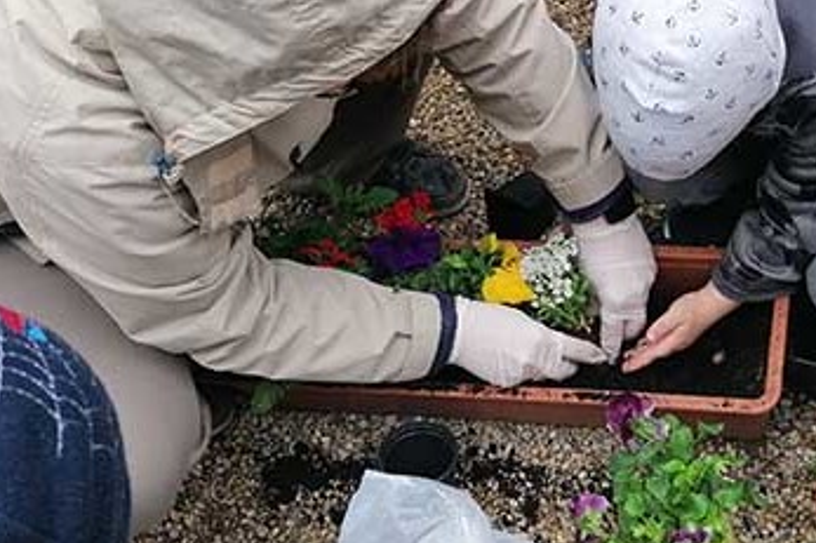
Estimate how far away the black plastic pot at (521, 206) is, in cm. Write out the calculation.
Edges: (485, 207), (558, 207)
Physical size: about 12.3 cm
Size in the image = 558 - 485 = 73 px
Focal length: about 1450 px
Depth = focal length * physical size / size in the image = 1450 * 12.3 / 73 = 244.3 cm
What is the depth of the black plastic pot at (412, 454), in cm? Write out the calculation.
Edges: (377, 450), (459, 450)
Physical size: about 12.5 cm
Size in the image = 459 - 377 = 82 px
Depth = focal length * physical size / size in the image = 1450 * 12.5 / 82 = 221.0 cm
